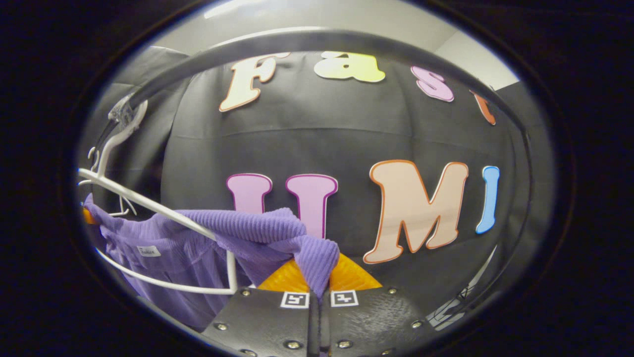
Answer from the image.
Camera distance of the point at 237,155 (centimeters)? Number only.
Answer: 40.8
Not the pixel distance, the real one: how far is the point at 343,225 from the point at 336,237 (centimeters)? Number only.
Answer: 4.0
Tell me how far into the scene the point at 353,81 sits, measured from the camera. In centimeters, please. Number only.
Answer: 40.1
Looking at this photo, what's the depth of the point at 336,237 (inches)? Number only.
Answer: 14.5
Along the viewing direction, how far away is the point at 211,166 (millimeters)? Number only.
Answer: 406
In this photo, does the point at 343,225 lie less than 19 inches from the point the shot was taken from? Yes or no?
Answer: yes
